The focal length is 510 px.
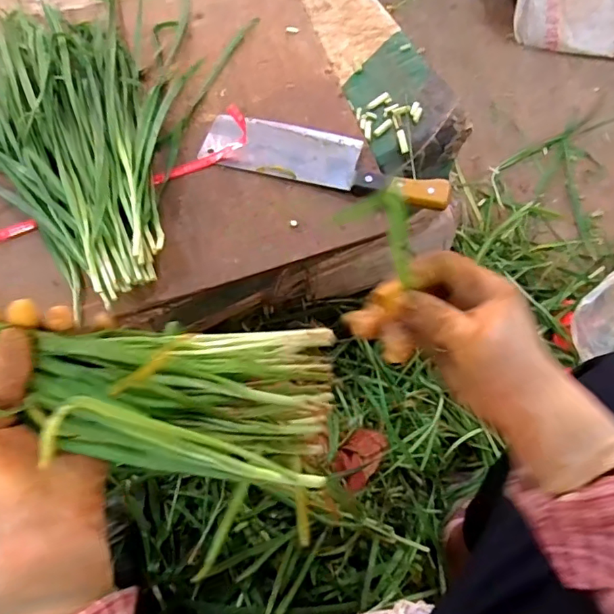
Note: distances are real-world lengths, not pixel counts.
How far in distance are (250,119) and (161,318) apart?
0.253m

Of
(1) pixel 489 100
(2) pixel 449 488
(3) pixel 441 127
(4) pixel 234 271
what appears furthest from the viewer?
(1) pixel 489 100

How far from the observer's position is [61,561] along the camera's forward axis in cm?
28.2

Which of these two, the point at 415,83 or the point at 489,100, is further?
the point at 489,100

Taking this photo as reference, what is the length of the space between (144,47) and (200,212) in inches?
9.76

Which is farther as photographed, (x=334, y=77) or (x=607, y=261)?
(x=607, y=261)

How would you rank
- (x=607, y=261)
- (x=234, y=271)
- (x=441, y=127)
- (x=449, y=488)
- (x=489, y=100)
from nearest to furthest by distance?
(x=234, y=271) → (x=441, y=127) → (x=449, y=488) → (x=607, y=261) → (x=489, y=100)

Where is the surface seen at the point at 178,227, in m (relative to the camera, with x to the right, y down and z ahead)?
(-0.132, -0.081, 0.521)

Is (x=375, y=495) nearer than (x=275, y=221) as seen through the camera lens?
No

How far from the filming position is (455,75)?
1060 millimetres

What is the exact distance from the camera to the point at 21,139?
0.544 meters

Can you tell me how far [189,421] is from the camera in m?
0.300

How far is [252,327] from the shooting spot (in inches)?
26.83

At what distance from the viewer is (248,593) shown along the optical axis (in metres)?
0.515

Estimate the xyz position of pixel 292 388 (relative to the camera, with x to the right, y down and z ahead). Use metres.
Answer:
(-0.010, 0.053, 0.330)

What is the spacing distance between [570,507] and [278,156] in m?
0.416

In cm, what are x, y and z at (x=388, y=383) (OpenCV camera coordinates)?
(10.5, 9.9, 65.9)

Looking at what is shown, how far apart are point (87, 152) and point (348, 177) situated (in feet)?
0.893

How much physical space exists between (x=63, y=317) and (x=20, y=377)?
0.129 ft

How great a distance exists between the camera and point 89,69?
0.589m

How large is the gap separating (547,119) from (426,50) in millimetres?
296

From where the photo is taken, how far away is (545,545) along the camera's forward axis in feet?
1.058

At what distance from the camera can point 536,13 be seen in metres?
1.053
